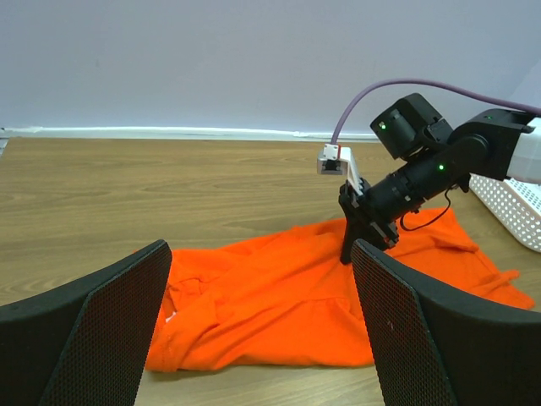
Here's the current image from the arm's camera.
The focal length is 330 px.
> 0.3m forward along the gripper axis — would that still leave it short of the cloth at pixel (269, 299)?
No.
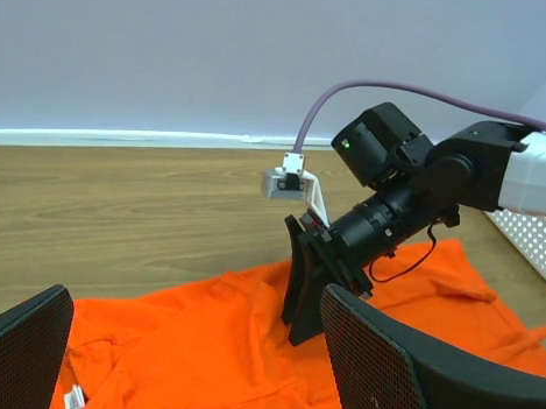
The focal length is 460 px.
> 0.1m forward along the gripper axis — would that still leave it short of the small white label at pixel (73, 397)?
No.
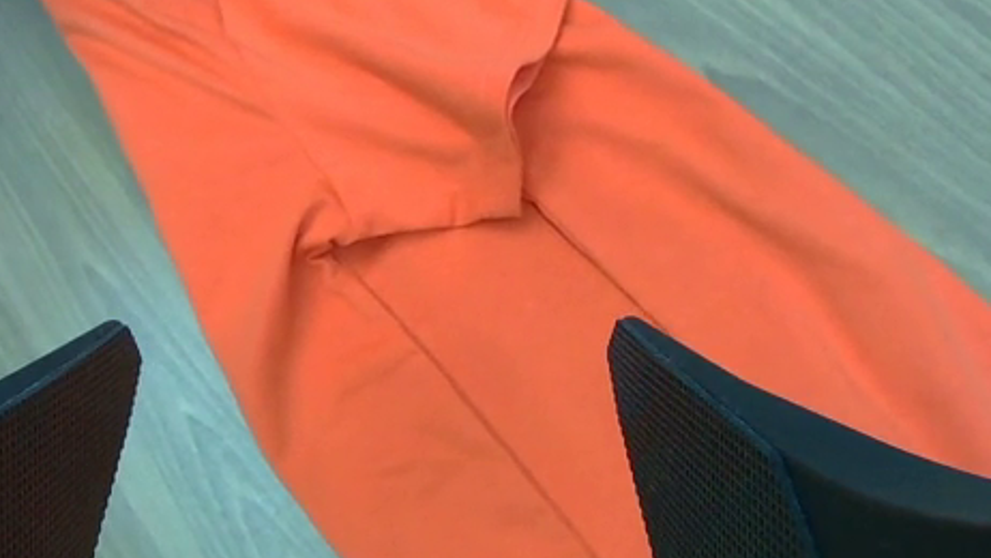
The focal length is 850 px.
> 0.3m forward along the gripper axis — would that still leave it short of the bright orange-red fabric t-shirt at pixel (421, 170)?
No.
